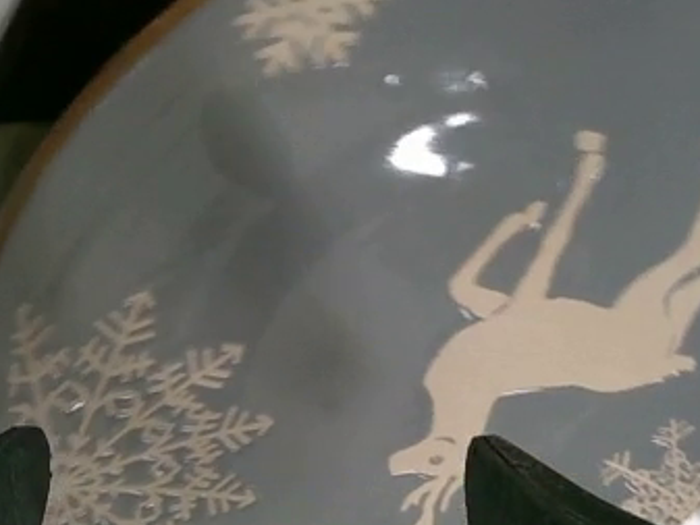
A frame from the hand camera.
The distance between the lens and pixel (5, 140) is 13.0 centimetres.
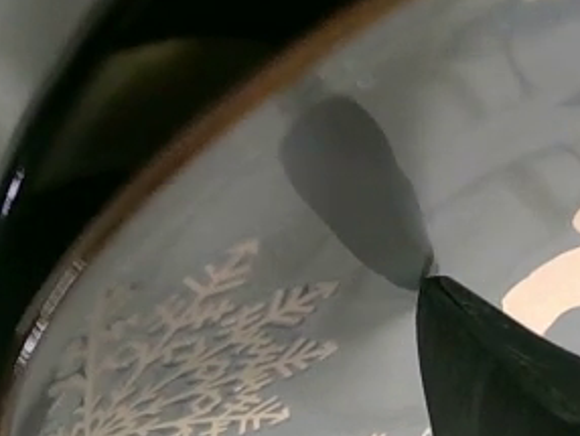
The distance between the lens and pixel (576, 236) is 15.4 centimetres.
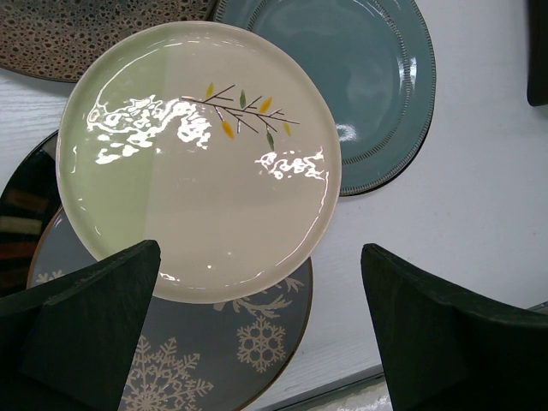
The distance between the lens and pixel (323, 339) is 33.8 centimetres.
